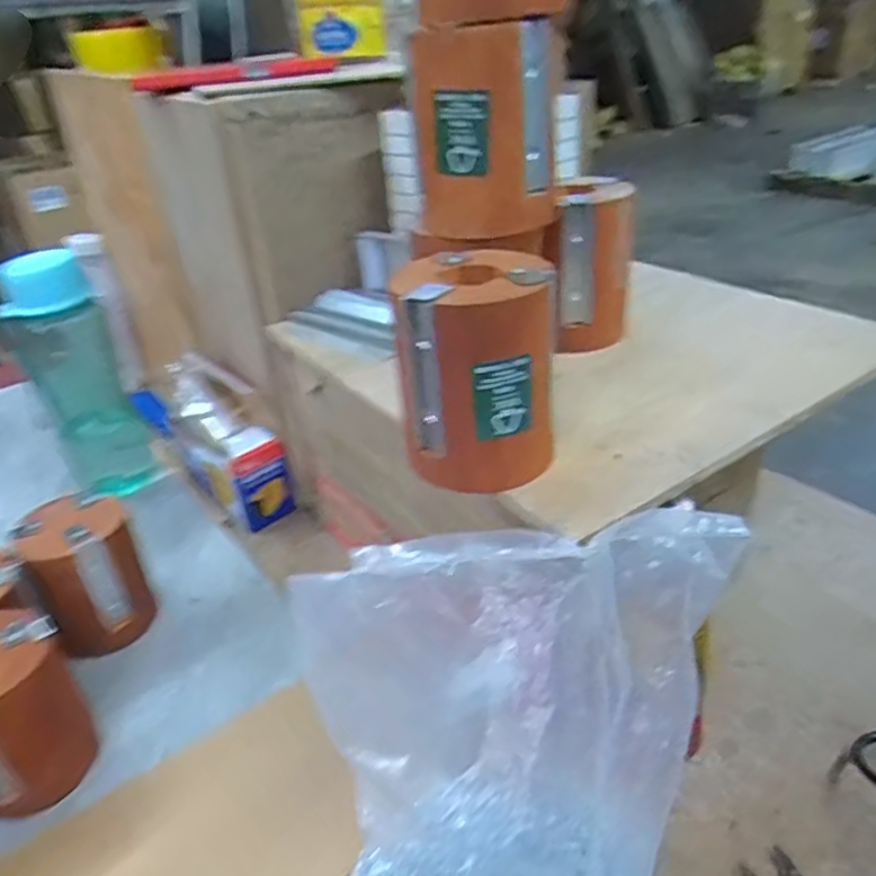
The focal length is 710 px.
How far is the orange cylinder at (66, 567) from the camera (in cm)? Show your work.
Endpoints: (51, 501), (131, 644)
Physical span ≈ 12.4 cm
Apparent span = √((131 - 51)² + (644 - 501)²) = 164 px
Distance from the camera = focal length · physical span / apparent span = 710 · 12.4 / 164 = 53.7 cm
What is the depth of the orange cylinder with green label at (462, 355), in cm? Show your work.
Endpoints: (472, 250), (472, 493)
Physical span ≈ 12.0 cm
Apparent span = 493 - 250 = 243 px
Distance from the camera = focal length · physical span / apparent span = 710 · 12.0 / 243 = 35.1 cm
